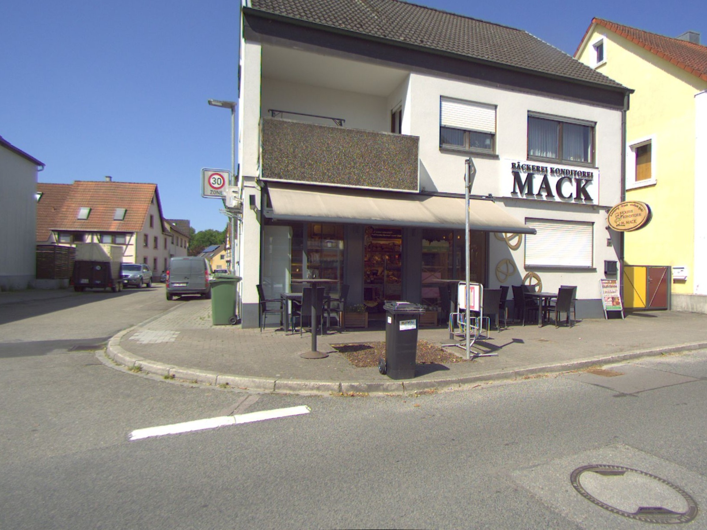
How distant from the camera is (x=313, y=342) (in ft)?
25.0

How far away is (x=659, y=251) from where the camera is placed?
15.1m

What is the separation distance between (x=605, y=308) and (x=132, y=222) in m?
44.2

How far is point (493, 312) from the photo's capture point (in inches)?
375

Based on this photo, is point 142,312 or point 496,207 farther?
point 142,312

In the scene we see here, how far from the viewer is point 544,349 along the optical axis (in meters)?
7.21

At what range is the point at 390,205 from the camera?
946cm

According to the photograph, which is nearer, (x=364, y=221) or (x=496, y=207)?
(x=364, y=221)

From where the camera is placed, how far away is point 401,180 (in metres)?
9.86

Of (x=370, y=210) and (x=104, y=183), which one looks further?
(x=104, y=183)

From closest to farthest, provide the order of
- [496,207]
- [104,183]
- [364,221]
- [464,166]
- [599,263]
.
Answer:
[464,166], [364,221], [496,207], [599,263], [104,183]

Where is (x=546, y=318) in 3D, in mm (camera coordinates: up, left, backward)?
(-1362, -5104, -11162)

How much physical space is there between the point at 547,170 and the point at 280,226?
24.0 feet

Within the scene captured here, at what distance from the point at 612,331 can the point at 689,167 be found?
8.79 meters

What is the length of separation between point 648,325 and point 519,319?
306 centimetres

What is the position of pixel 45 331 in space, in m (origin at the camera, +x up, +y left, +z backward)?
(-1.29, 6.14, -9.17)

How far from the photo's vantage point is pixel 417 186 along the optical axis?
10.6 metres

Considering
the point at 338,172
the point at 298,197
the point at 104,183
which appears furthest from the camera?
the point at 104,183

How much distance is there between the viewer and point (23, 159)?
23687 millimetres

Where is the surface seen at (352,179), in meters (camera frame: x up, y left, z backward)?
(1.78, 0.01, -9.54)

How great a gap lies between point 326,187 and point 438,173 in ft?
9.64

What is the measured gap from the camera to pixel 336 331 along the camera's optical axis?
350 inches

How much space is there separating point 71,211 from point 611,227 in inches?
1903
